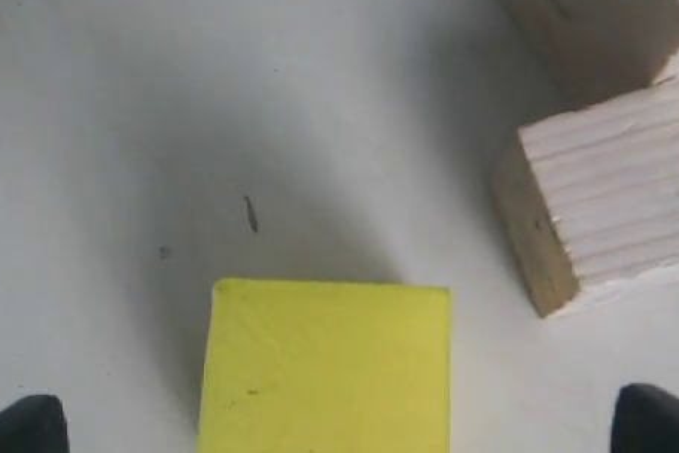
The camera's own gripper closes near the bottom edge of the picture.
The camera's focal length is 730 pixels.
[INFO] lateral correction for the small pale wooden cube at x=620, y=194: right
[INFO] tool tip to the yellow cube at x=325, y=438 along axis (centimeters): 5
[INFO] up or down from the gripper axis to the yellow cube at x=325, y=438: down
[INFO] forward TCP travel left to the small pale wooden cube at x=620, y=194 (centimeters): 9
